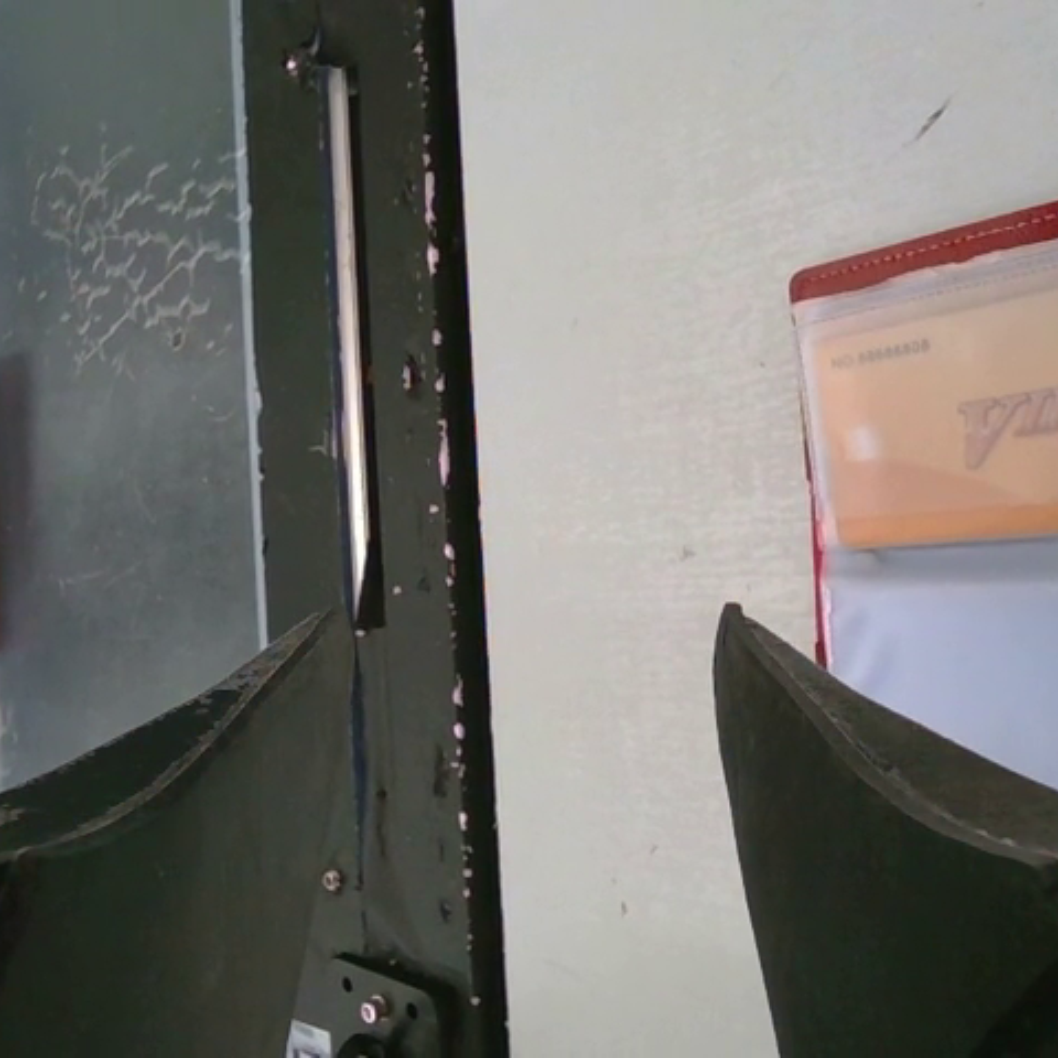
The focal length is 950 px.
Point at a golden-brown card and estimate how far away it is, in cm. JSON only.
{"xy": [1021, 413], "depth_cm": 21.7}
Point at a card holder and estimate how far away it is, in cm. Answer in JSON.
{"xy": [1054, 519], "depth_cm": 21.4}
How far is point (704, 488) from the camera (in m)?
0.29
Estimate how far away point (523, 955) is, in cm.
33.8
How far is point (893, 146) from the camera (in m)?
0.25
